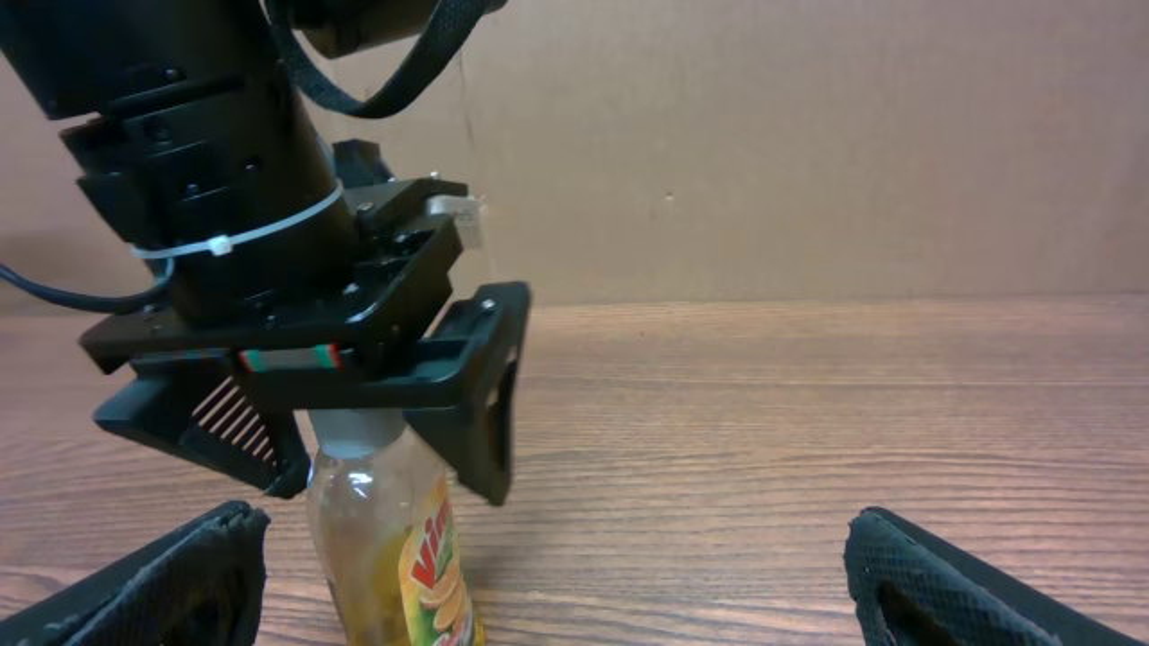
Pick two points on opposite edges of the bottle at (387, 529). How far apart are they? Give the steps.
True size ≈ 4.8 cm
Edge pixels: (316, 546), (451, 515)
Apparent size = √((451 - 316)² + (546 - 515)²) = 139 px
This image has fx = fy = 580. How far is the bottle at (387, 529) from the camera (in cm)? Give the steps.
Distance from the camera = focal length · true size / apparent size = 580 · 4.8 / 139 = 20.0 cm
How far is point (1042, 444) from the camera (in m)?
0.38
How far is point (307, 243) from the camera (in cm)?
15.8
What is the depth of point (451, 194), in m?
0.25
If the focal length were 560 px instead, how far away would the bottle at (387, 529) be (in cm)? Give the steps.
Distance from the camera = focal length · true size / apparent size = 560 · 4.8 / 139 = 19.3 cm
